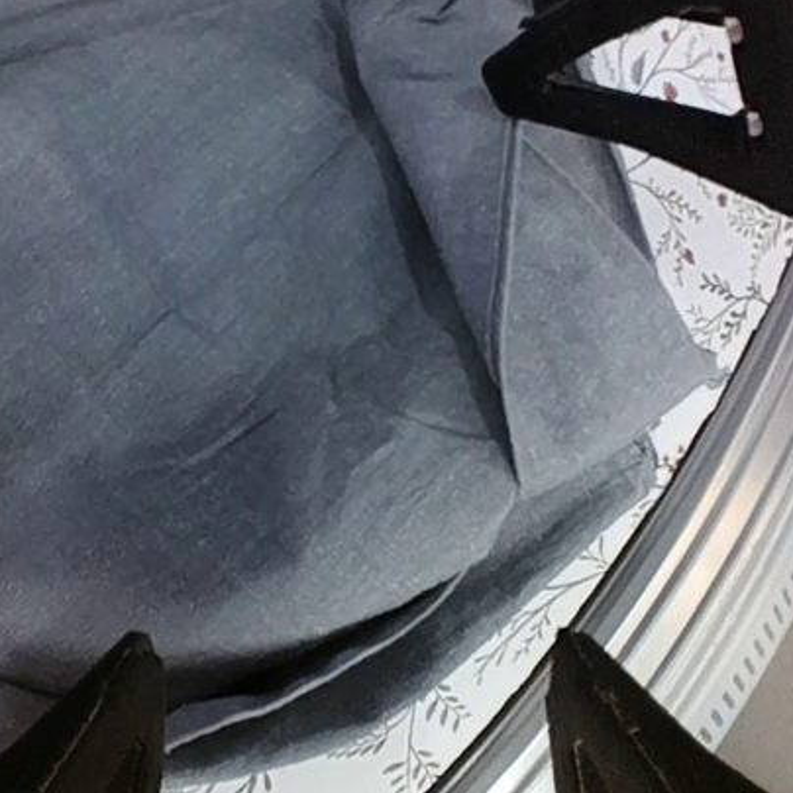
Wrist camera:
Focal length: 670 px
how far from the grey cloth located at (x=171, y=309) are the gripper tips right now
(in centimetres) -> 11.8 cm away.
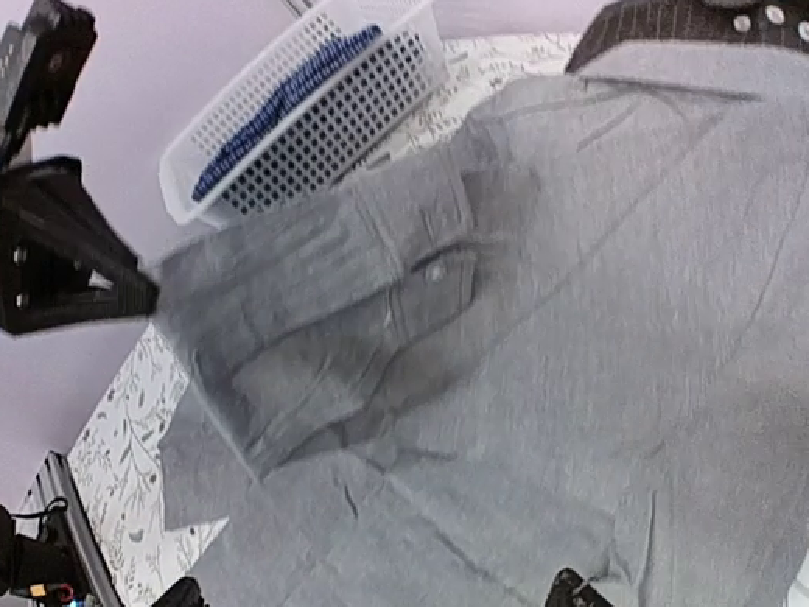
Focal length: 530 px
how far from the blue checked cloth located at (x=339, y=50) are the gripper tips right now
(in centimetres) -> 44.0 cm away.
